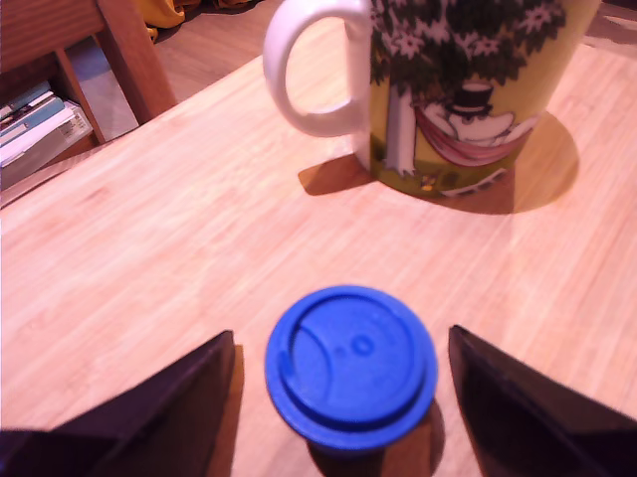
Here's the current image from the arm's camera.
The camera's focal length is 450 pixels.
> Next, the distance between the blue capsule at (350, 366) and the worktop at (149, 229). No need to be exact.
10 cm
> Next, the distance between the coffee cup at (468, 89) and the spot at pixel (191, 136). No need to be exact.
12 cm
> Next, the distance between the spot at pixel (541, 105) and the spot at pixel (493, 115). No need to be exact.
2 cm
